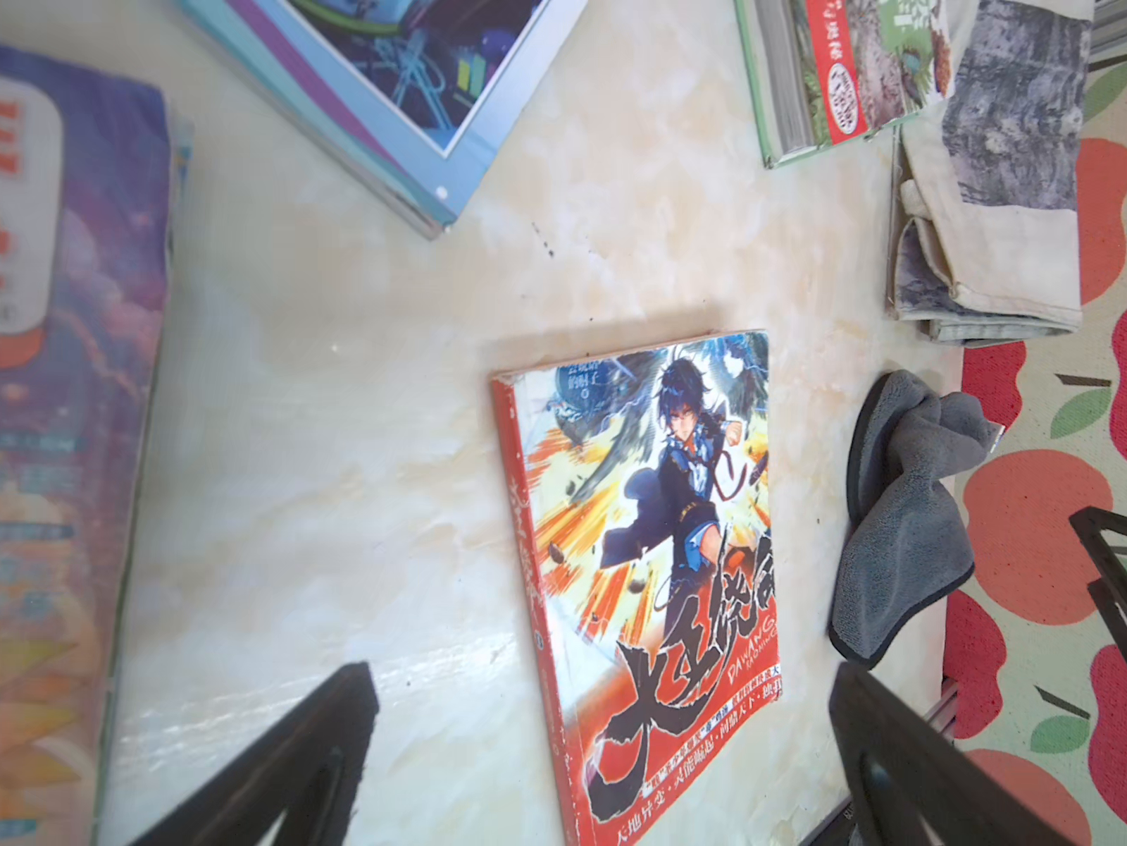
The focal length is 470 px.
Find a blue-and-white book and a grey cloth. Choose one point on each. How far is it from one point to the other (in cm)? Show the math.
Blue-and-white book: pixel (406, 83), depth ≈ 14.7 cm
Grey cloth: pixel (923, 438), depth ≈ 36.4 cm
Difference across the image ≈ 32.9 cm
Depth difference = 36.4 − 14.7 = 21.7 cm
Straight-line distance = √(difference across the image² + depth difference²) = √(32.9² + 21.7²) = 39.4 cm
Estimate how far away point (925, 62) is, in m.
0.36
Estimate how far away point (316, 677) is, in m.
0.14
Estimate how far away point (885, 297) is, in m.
0.41
